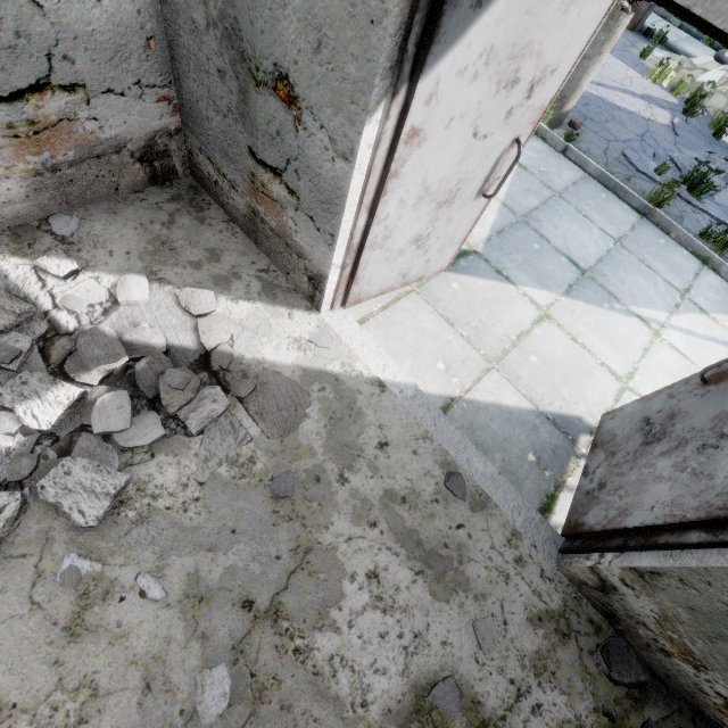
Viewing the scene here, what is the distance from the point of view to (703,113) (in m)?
7.81

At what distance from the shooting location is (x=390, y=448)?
8.19 feet

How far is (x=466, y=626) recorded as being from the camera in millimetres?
2100

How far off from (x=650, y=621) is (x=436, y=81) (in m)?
2.99

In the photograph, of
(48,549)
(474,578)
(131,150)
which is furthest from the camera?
(131,150)

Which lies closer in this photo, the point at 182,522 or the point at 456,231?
the point at 182,522

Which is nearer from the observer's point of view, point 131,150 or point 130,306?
point 130,306

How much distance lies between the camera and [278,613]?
191 cm

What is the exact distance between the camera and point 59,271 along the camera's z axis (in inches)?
96.8

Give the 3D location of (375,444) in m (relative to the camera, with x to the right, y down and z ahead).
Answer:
(0.08, 0.55, 2.49)

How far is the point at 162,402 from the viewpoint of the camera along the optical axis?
2.14 m

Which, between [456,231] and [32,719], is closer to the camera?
[32,719]

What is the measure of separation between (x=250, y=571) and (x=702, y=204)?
311 inches

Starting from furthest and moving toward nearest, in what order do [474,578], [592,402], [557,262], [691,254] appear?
[691,254] > [557,262] > [592,402] > [474,578]

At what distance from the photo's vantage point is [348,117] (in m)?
1.69

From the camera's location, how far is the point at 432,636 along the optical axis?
2.04 metres

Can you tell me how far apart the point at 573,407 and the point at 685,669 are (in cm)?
176

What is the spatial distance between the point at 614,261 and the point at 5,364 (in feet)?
19.0

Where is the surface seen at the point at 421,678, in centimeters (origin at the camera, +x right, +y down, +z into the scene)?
(30, 167, 193)

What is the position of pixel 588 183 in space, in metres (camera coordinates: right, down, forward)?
(3.22, -2.59, 5.22)

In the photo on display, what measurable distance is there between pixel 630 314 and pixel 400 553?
3.68m

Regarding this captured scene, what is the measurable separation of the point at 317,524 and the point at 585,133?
7284 mm

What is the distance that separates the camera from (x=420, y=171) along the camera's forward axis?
2.07 metres
